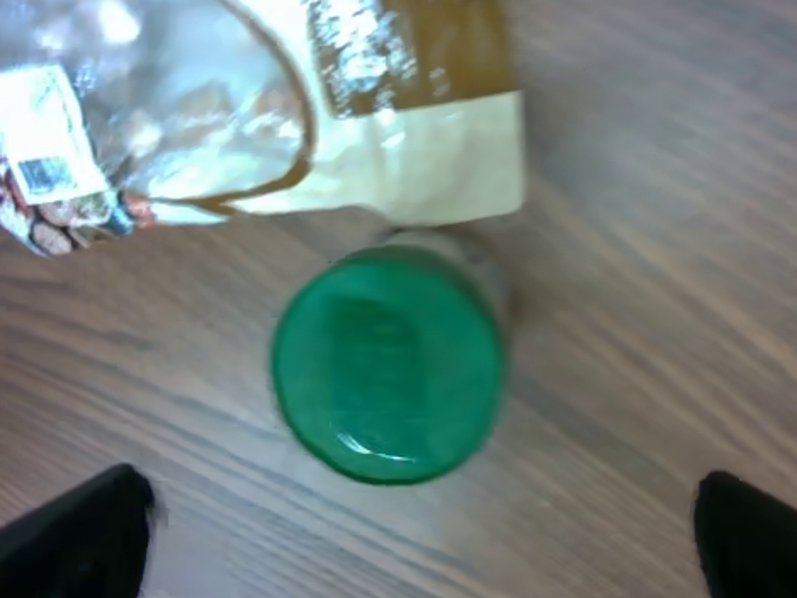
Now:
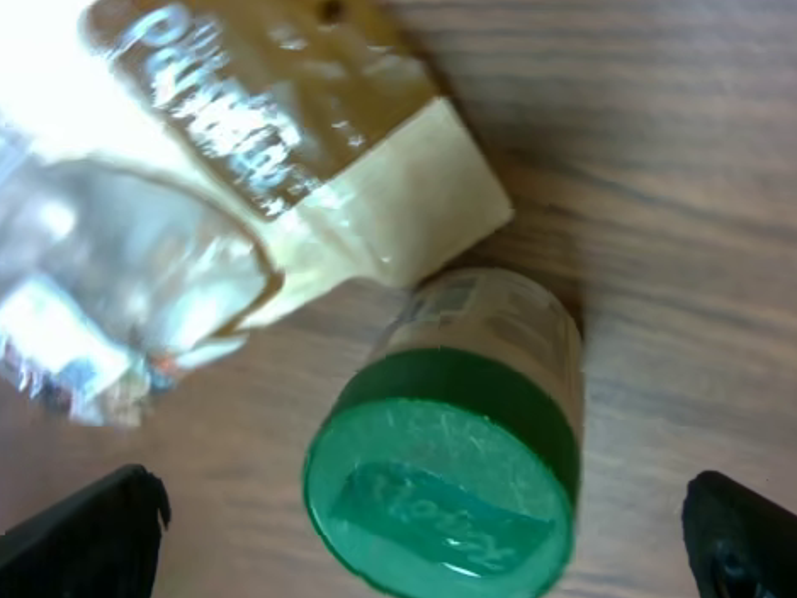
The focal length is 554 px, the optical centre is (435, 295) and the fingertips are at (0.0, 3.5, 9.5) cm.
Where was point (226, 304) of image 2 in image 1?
[234, 177]
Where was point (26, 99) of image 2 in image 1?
out of view
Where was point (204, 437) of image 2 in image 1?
[127, 296]
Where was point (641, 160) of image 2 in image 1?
[625, 210]
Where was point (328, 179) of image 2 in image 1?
[404, 109]
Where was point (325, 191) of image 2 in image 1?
[398, 116]
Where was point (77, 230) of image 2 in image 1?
[133, 42]
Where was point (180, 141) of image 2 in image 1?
[305, 15]
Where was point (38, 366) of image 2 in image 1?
out of view
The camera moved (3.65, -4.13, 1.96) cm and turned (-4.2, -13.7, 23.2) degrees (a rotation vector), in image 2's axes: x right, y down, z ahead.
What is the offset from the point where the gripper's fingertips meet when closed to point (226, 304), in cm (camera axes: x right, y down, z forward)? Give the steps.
Same point in image 1: (234, 177)
Lens distortion: small
Without the rotation = (234, 177) rotated by (4.2, 13.7, -23.2) degrees = (334, 203)
Parallax in x = 334 − 226 = 108 px
Pixels from centre = 334 − 435 = -101 px
Depth = (focal length × move right − pixels from centre × move ahead) / parallax = (554 × 3.65 − (-101) × 1.96) / 108 = (2022.1 − (-197.96)) / 108 = 2220.06 / 108 = 20.6 cm
Right of the camera = (x − centre x) × depth / focal length = (226 − 435) × 20.6 / 554 = -7.8 cm
Down from the camera = (y − centre y) × depth / focal length = (304 − 295) × 20.6 / 554 = 0.3 cm
Offset = (right, down, depth) − fingertips = (-7.8, 0.3, 20.6) − (0.0, 3.5, 9.5) = (-7.8, -3.2, 11.1) cm
Is that point where the fingertips would close? no
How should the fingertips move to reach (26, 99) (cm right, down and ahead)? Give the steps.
Same point in image 1: out of view, so can't triangulate
Depth ≈ 14.8 cm
Right of the camera ≈ -11.1 cm
Down from the camera ≈ -5.3 cm
Offset = (right, down, depth) − fingertips = (-11.1, -5.3, 14.8) − (0.0, 3.5, 9.5) = (-11.1, -8.8, 5.3) cm
Is that point where the fingertips would close? no
